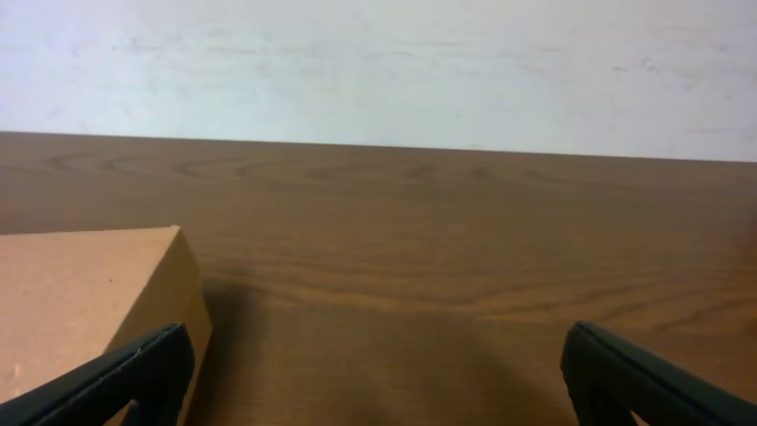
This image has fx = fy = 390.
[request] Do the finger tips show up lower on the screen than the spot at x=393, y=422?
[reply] No.
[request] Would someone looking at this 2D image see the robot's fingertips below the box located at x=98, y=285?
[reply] Yes.
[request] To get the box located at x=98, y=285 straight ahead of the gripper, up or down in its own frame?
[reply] Down.
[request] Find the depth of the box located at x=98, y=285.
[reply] Approx. 7.6 in.
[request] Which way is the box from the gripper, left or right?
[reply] Left.
